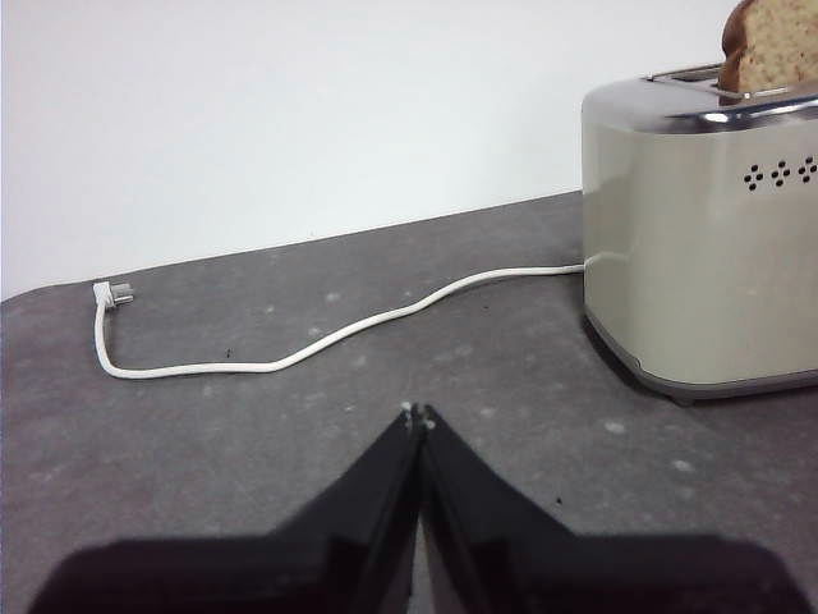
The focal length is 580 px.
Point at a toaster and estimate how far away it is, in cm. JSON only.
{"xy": [703, 230], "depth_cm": 30.3}
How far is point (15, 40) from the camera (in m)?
0.63
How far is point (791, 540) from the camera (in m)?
0.27
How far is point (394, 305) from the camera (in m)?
0.56
